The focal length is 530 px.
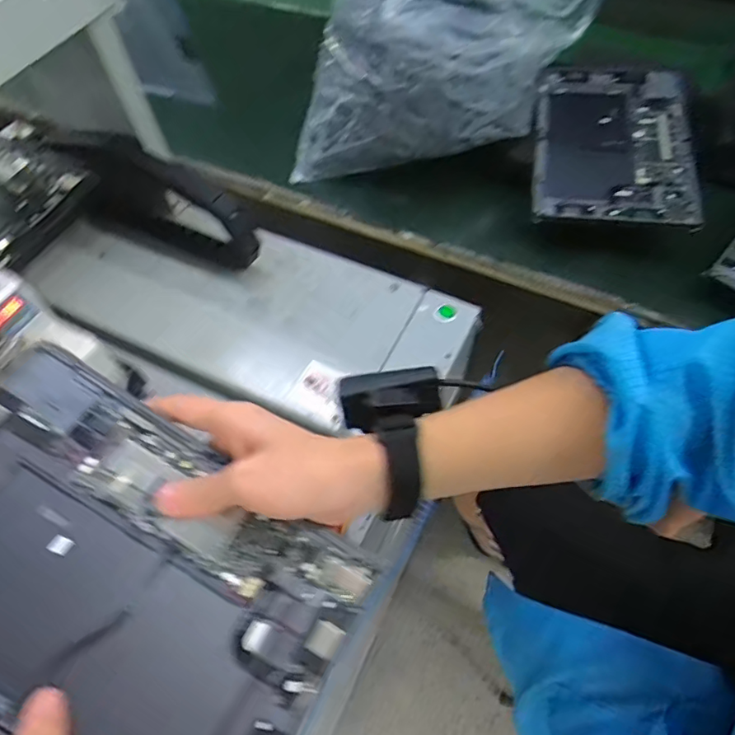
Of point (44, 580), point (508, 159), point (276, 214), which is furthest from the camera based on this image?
point (276, 214)

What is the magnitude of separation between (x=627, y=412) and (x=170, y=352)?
446 mm

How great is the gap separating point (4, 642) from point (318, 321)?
1.331 ft

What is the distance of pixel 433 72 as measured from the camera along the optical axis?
21.04 inches

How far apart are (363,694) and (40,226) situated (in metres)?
0.918

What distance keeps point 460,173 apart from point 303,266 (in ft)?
0.691

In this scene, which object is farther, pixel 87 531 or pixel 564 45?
pixel 564 45

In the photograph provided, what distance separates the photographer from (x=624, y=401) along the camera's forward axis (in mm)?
304

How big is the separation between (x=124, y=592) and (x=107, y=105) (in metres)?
0.519

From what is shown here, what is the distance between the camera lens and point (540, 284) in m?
0.578

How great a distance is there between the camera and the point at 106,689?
275 mm

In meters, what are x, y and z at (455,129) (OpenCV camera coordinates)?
(0.095, -0.257, 0.575)

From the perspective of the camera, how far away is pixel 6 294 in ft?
1.451

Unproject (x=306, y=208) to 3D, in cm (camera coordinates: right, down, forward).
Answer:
(-7.4, -19.3, 64.4)

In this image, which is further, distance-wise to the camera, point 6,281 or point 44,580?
point 6,281

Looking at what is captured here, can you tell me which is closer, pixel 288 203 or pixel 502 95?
pixel 502 95

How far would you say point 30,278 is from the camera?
2.011 ft

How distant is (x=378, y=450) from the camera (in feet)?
1.030

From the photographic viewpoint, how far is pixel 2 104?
0.753 meters

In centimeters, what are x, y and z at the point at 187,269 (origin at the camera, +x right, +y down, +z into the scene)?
(-22.0, -12.0, 65.1)

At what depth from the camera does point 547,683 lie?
547 mm

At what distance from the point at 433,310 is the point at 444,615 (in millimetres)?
693

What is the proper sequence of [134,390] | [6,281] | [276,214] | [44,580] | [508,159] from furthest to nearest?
[276,214] → [508,159] → [134,390] → [6,281] → [44,580]
